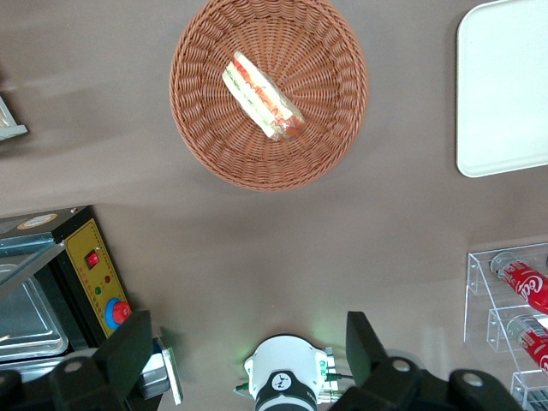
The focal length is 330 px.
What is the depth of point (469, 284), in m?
0.672
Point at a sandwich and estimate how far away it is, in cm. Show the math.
Pixel: (261, 96)
Edges: (246, 112), (275, 85)
Apparent size = sqrt((275 - 246)^2 + (112 - 85)^2) = 40 px
Physical size ≈ 5.3 cm
Distance from the camera = focal length * physical size / apparent size = 330 * 5.3 / 40 = 43.7 cm
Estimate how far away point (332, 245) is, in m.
0.647
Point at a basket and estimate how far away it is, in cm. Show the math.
Pixel: (206, 145)
Edges: (169, 95), (367, 95)
Apparent size = 367 - 169 = 198 px
Physical size ≈ 29.3 cm
Distance from the camera = focal length * physical size / apparent size = 330 * 29.3 / 198 = 48.8 cm
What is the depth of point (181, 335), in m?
0.743
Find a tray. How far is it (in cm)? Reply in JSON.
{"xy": [505, 103], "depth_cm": 53.7}
